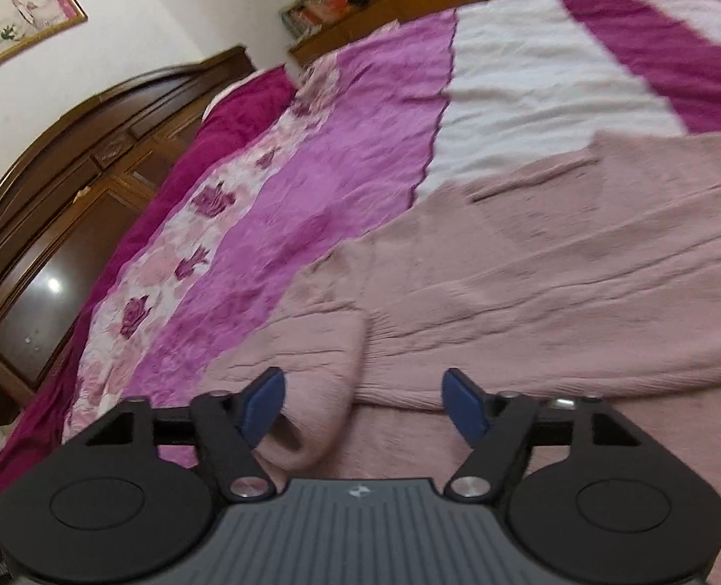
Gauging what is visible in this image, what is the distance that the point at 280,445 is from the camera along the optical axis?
0.670 ft

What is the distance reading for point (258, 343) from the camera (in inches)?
11.43

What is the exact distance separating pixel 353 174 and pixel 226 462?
1.684 ft

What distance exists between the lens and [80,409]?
0.47 metres

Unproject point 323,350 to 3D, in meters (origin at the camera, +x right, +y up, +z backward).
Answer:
(-0.025, -0.039, -0.248)

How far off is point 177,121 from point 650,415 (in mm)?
1673

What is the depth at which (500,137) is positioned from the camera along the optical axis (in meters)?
0.37

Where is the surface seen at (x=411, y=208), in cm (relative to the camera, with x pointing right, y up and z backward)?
(5.2, 8.7, -37.9)

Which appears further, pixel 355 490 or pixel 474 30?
pixel 474 30

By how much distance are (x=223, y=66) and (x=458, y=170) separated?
1.81 metres

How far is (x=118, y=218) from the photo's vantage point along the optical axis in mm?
1004

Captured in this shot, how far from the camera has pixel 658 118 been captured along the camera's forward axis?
0.23m

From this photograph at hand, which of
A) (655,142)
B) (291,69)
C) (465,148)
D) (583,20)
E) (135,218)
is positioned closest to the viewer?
(655,142)

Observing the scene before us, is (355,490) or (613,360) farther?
(613,360)

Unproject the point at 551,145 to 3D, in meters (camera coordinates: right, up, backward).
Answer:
(0.181, 0.139, -0.303)

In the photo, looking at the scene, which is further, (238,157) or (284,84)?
(284,84)

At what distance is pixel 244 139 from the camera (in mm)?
1044

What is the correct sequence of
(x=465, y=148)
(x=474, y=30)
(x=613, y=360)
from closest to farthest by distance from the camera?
(x=613, y=360) < (x=465, y=148) < (x=474, y=30)

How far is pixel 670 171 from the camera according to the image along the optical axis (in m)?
0.19

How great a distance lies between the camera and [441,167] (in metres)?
0.40

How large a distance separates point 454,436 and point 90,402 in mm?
599

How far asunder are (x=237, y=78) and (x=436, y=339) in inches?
78.27

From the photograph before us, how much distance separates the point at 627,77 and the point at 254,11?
99.16 inches
